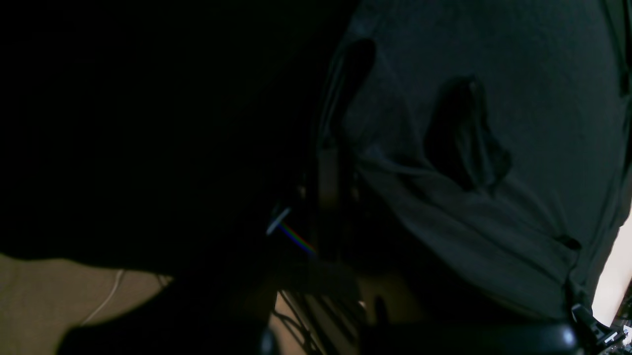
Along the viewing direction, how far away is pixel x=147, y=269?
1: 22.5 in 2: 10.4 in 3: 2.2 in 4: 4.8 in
4
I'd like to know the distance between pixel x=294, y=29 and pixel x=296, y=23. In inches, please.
0.1 in
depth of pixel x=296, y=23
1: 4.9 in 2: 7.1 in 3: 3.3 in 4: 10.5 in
1
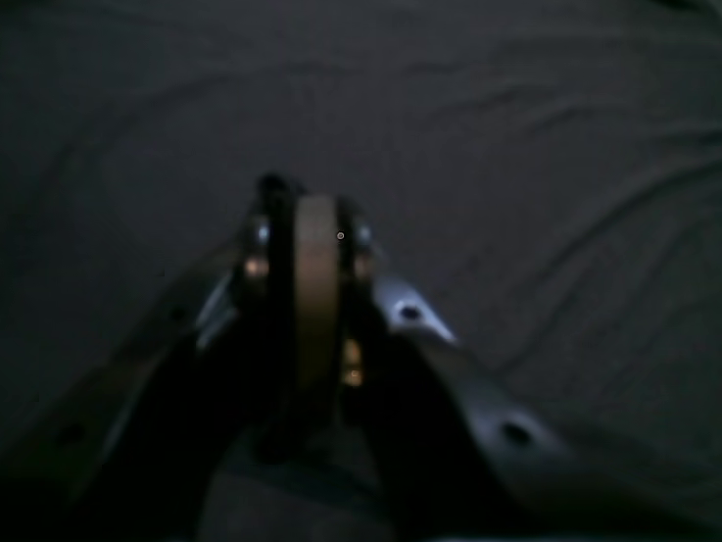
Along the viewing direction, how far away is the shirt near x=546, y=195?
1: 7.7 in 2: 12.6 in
2
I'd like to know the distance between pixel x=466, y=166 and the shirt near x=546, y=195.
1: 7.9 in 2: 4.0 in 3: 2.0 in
3
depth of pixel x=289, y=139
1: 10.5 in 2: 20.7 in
1
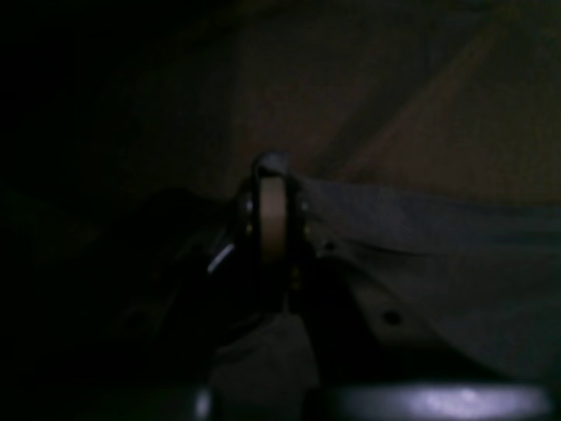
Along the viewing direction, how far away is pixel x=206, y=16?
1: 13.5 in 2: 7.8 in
2
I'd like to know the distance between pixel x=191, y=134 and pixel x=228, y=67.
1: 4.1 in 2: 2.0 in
2
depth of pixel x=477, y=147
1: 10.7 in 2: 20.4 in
1
